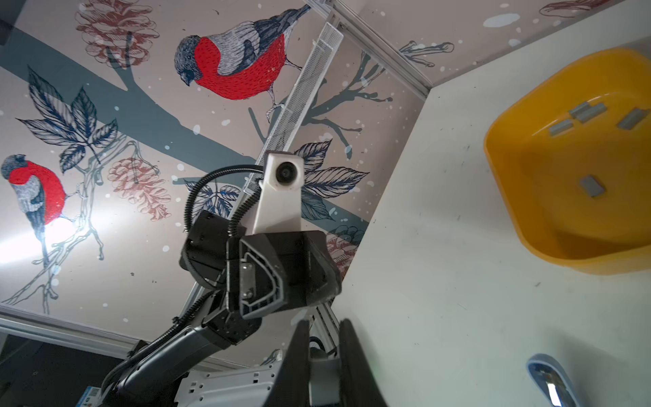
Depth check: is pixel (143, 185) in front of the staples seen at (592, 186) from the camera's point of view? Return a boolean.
False

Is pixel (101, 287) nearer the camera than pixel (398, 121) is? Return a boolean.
True

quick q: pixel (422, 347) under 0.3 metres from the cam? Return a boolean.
False

